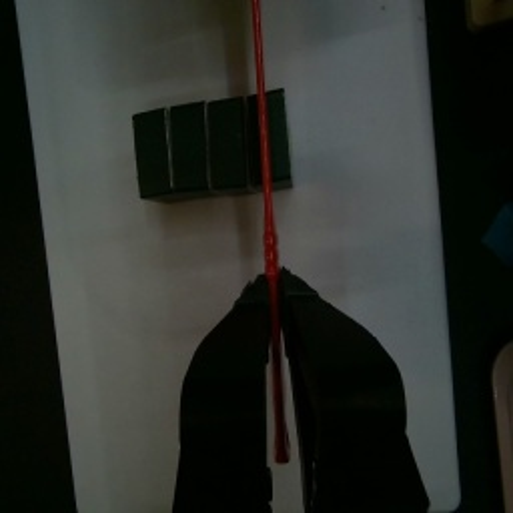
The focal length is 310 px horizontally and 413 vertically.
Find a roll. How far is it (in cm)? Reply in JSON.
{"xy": [201, 147], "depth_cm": 16.9}
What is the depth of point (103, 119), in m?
0.224
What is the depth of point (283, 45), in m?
0.200
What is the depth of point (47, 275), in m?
0.238
